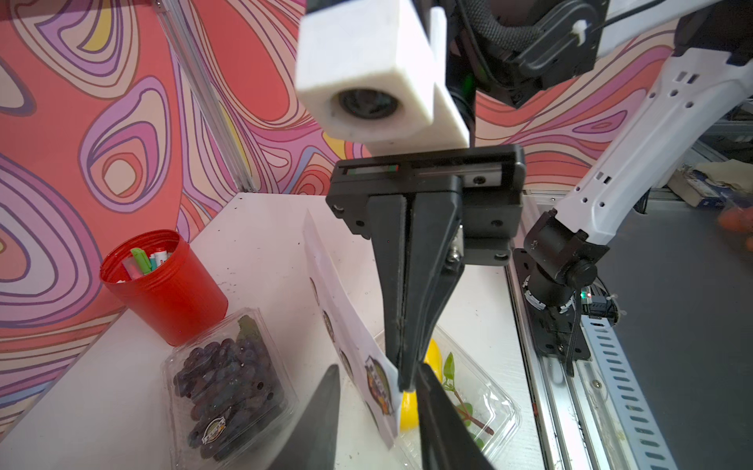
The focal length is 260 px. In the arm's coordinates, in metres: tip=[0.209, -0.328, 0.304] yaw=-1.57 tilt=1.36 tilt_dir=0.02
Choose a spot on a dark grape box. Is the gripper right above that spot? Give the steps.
Dark grape box: at (227, 386)
Going straight down, the gripper lands at: (382, 405)
Offset right in the image: about -0.204 m
Offset up in the image: about 0.096 m
Image right, in the arm's axes = (cos(yaw), sin(yaw)) = (cos(-1.57), sin(-1.57)) = (0.001, -1.000)
Image up, in the arm's axes = (-sin(yaw), cos(yaw)) = (1.000, 0.001)
Move = offset right * image right + offset up * image up = -0.204 * (0.001, -1.000) + 0.096 * (1.000, 0.001) = (0.096, 0.204) m
New position = tip + move = (0.209, -0.328) + (0.096, 0.204) = (0.305, -0.124) m
Length of the move = sqrt(0.096^2 + 0.204^2) = 0.225 m
Lined up (within 0.02 m)? 0.225 >= 0.02, so no
